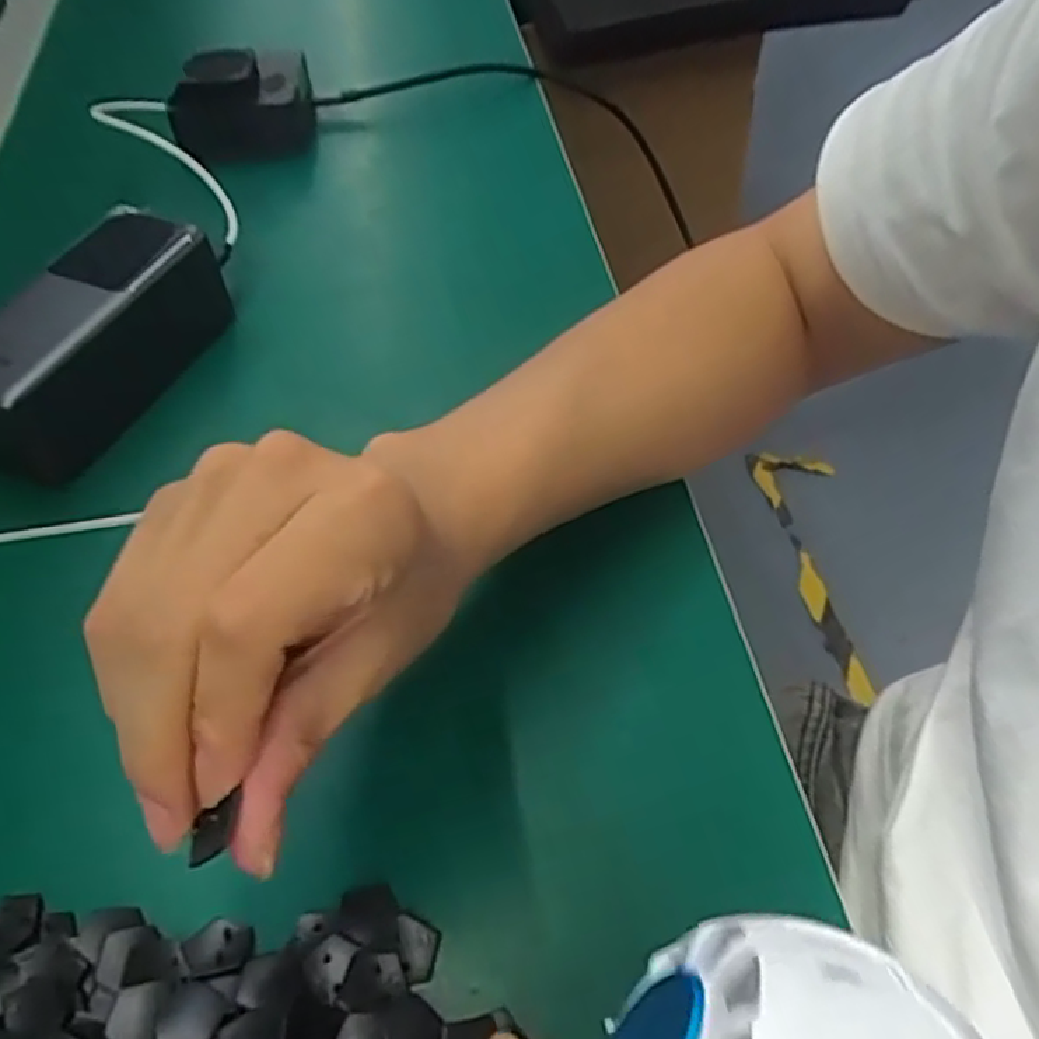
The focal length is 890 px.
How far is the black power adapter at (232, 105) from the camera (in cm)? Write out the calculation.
Endpoints: (167, 108), (316, 108)
Actual size ≈ 9.5 cm
Size in pixels = 316 - 167 = 149 px
Depth = focal length * actual size / size in pixels = 890 * 9.5 / 149 = 56.7 cm
